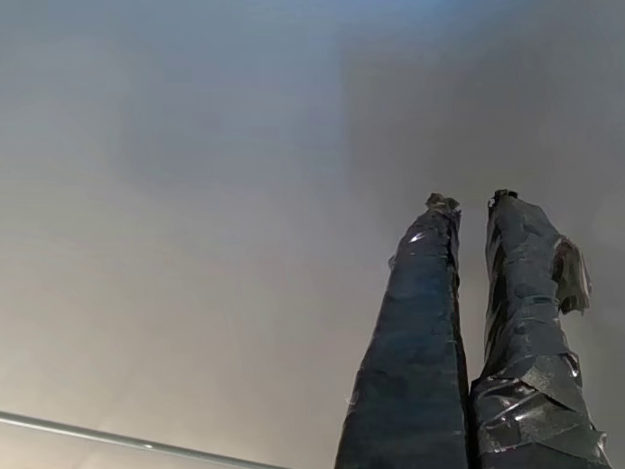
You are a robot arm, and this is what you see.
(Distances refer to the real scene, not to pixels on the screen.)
Measured point to point, the spot at pixel (302, 14) and the spot at pixel (150, 50) are 6.7 cm apart.
Measured point to point, the spot at pixel (37, 34) and the spot at pixel (85, 63) are 2.0 cm apart.
Measured point to point, the spot at pixel (57, 184) and the spot at pixel (439, 62) are 19.2 cm apart.
From the viewpoint of this photo, the spot at pixel (302, 14) is 19.9 cm away.
The spot at pixel (57, 184) appears at a camera distance of 29.6 cm.
